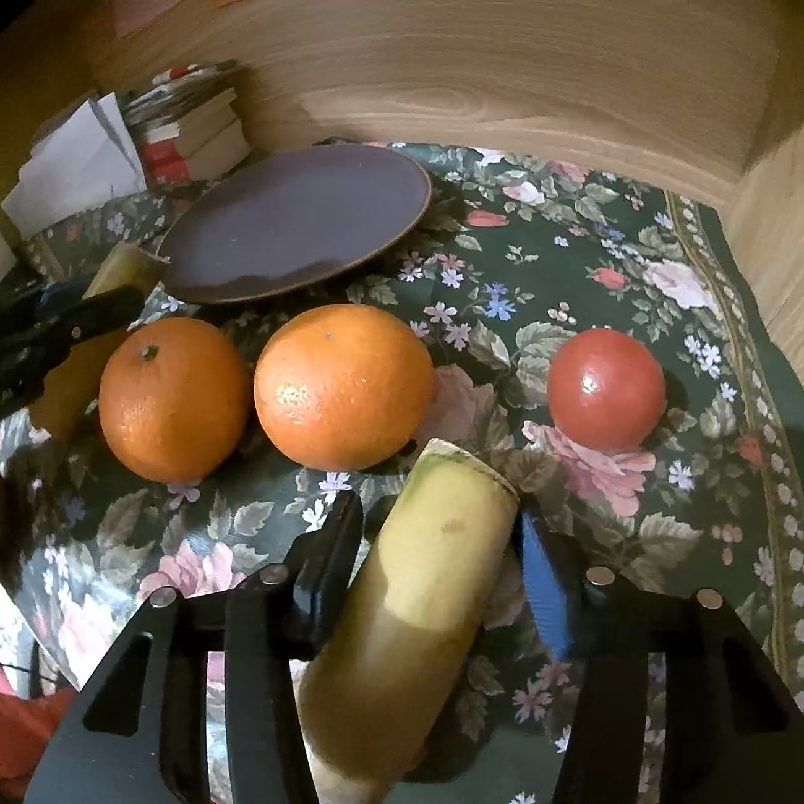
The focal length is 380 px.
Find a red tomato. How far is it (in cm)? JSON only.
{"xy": [604, 381], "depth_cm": 12.0}
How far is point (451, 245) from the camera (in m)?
0.21
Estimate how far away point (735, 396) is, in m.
0.16
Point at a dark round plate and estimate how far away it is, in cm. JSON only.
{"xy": [298, 219], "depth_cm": 22.7}
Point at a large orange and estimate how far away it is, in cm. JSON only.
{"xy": [343, 378], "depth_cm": 10.9}
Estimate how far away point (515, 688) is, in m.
0.09
